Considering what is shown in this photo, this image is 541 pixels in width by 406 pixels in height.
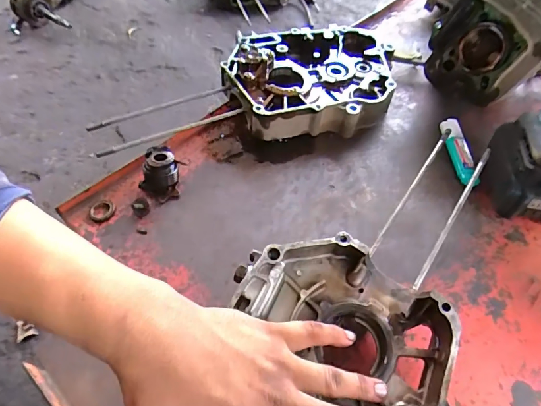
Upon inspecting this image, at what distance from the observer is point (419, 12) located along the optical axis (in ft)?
2.370

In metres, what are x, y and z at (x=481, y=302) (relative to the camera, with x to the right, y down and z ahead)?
(0.202, 0.095, 0.359)

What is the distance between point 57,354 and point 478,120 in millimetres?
602

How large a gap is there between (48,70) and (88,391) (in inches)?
30.99

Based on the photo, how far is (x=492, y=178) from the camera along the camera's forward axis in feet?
1.391

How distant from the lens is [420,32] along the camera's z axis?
0.673 m

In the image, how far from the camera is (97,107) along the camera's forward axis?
0.805 m

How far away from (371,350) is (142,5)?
1107mm

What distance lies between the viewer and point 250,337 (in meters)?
0.250

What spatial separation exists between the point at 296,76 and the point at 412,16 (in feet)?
1.170

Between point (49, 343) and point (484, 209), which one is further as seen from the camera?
point (484, 209)

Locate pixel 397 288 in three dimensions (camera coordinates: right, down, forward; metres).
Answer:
(0.109, 0.073, 0.326)

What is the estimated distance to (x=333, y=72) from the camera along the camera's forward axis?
1.697 ft

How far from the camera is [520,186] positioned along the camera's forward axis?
0.386 metres

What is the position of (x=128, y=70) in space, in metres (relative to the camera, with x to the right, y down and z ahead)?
(-0.324, -0.304, 0.893)

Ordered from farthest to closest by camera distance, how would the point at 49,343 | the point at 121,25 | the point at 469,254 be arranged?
the point at 121,25
the point at 469,254
the point at 49,343

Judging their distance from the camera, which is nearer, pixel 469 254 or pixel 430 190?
pixel 469 254

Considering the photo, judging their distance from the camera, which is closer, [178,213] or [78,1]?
[178,213]

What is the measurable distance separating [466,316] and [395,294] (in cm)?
8.9

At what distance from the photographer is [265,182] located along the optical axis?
461 millimetres

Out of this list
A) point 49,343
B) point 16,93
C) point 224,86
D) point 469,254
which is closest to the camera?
point 49,343

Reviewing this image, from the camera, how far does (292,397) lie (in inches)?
9.21

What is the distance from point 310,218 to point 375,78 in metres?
0.224
